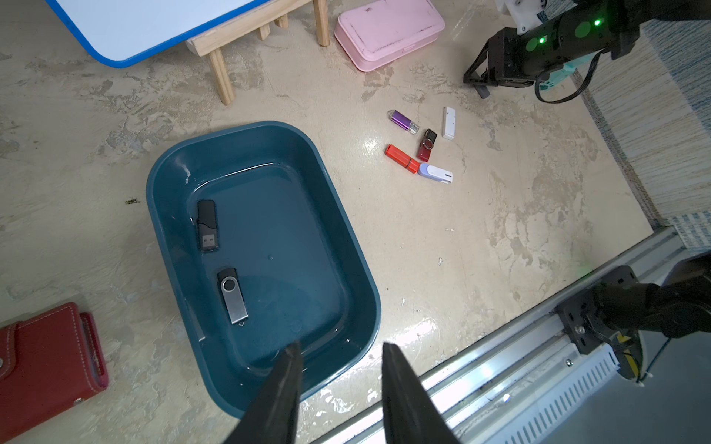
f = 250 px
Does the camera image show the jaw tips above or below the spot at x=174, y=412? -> above
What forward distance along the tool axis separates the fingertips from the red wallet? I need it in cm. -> approximately 6.9 cm
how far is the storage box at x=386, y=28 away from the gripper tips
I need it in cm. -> approximately 44.7 cm
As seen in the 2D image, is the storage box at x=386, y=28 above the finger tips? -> yes
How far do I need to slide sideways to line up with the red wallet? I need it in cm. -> 24.3 cm to the left
